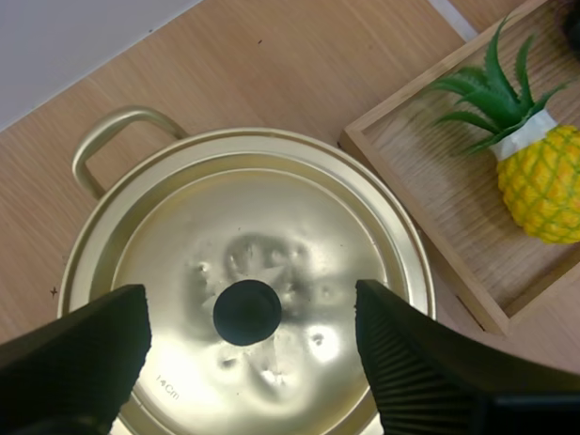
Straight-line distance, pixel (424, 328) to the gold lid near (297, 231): 0.10 m.
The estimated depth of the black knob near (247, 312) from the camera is 0.14 m.
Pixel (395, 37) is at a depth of 0.27 m.
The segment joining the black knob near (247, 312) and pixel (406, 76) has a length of 0.21 m.
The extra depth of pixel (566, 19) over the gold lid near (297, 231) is 0.07 m.
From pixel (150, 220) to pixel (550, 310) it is 0.26 m.
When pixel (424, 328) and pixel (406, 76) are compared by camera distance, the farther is pixel (406, 76).
